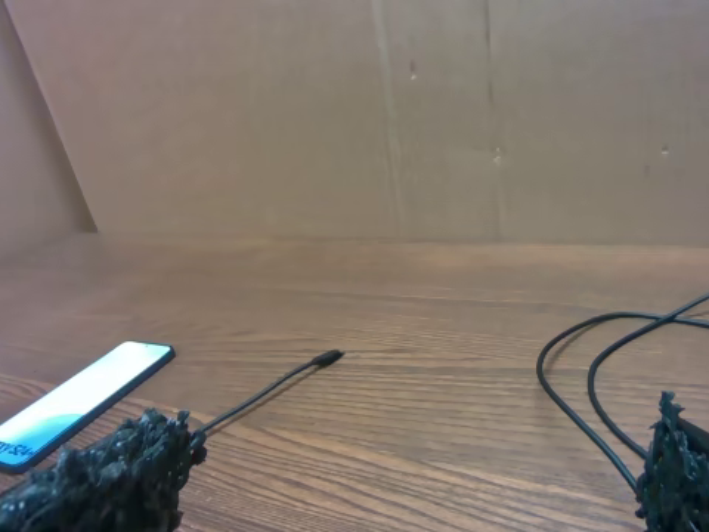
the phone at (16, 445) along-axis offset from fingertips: 8.4 inches
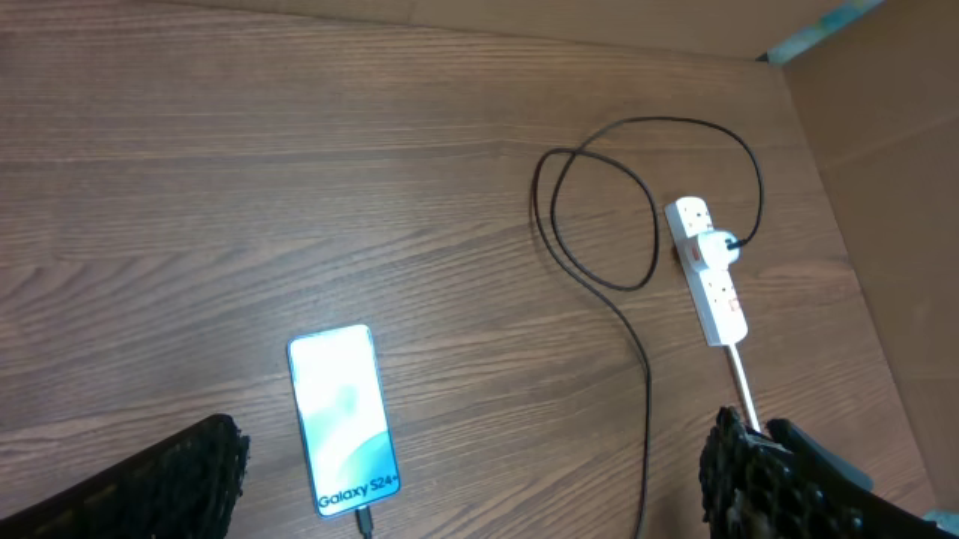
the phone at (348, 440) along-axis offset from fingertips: 10.0 inches
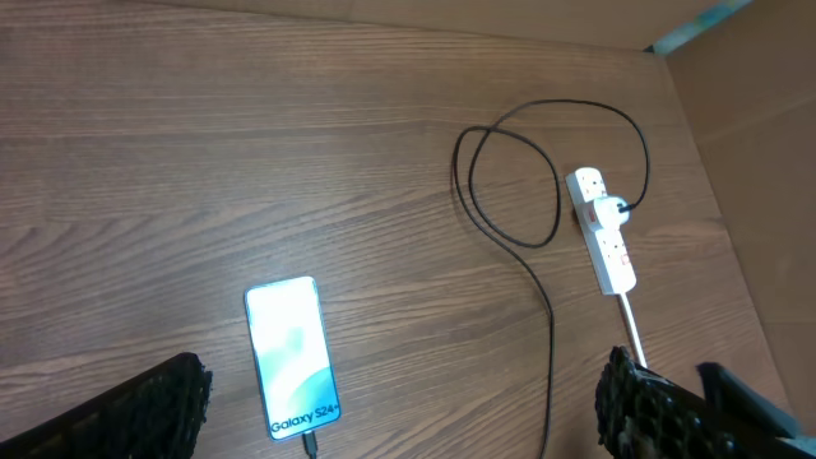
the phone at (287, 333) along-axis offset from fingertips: 11.0 inches
